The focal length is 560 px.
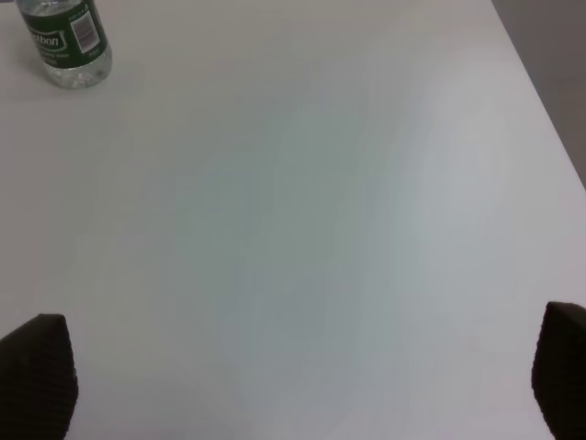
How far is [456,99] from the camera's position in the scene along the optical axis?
1.675 feet

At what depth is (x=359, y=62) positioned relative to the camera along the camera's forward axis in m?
0.542

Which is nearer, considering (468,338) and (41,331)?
(41,331)

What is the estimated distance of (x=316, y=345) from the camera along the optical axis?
357mm

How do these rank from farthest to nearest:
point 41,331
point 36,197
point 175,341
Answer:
point 36,197, point 175,341, point 41,331

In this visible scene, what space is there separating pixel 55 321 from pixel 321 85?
0.441 metres

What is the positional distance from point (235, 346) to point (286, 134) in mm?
199

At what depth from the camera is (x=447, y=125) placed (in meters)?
0.488

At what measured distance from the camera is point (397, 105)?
0.505 metres

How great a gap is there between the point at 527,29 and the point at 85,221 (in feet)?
2.103

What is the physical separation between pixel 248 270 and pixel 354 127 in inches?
6.74

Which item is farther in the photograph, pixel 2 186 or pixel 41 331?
pixel 2 186

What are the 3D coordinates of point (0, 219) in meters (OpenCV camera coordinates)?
(-0.218, -0.001, 0.422)

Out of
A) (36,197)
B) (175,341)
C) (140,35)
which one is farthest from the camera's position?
(140,35)

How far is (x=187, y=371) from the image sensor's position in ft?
1.134

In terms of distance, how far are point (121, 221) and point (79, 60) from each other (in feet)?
0.555

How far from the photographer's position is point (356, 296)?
0.380m

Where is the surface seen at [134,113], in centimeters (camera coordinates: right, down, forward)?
(-13.9, -9.4, 49.5)

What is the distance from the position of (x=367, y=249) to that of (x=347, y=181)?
0.067m

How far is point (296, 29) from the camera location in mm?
574

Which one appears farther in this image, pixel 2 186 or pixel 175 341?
pixel 2 186

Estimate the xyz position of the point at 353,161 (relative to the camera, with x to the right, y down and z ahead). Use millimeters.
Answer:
(49, -48, 460)

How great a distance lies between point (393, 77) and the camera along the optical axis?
0.529m
